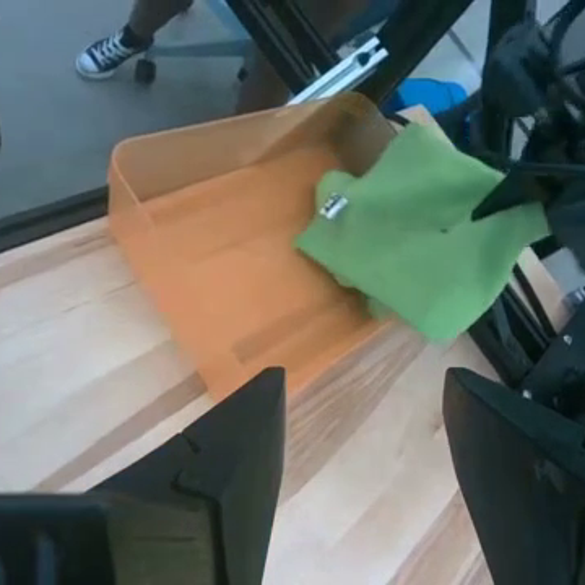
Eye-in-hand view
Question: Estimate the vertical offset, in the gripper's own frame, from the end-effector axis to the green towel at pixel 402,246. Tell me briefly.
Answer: Move 2.0 inches down.

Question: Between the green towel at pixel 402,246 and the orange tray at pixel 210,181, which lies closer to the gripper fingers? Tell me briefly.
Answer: The closer one is the green towel.

